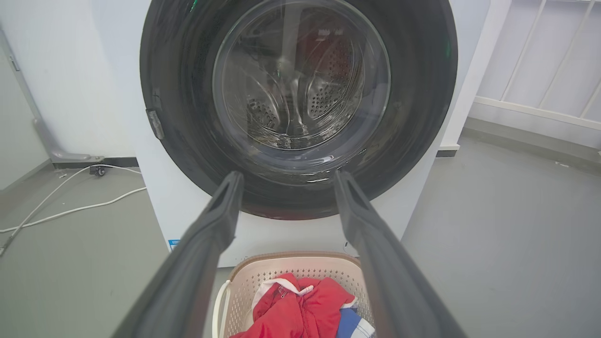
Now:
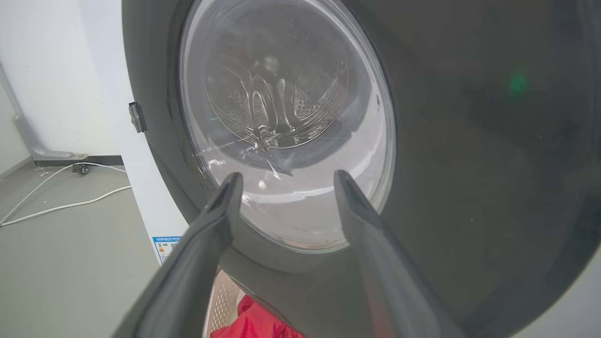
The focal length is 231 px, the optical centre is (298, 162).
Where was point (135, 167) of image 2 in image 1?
[152, 171]
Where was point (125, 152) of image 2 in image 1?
[140, 155]
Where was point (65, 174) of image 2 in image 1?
[83, 176]
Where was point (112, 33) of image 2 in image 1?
[127, 36]
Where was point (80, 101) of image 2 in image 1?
[96, 104]
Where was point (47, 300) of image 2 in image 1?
[65, 302]
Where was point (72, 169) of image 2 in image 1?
[89, 171]
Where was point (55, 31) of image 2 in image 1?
[71, 35]
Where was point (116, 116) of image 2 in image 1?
[132, 119]
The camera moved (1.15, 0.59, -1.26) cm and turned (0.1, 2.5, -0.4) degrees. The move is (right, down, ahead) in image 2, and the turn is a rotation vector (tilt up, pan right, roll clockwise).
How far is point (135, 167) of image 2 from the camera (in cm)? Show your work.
Same point in image 1: (152, 171)
Lens distortion: small
Corrected for the turn = (152, 171) rotated by (-0.1, -2.5, 0.4) degrees = (137, 171)
Shift in y = 171 - 167 = 4 px, too small to triangulate
Depth ≈ 43.6 cm
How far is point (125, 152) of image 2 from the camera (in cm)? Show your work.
Same point in image 1: (140, 155)
Lens distortion: small
Corrected for the turn = (140, 155) rotated by (-0.1, -2.5, 0.4) degrees = (125, 154)
Shift in y = 154 - 152 = 2 px, too small to triangulate
Depth ≈ 41.8 cm
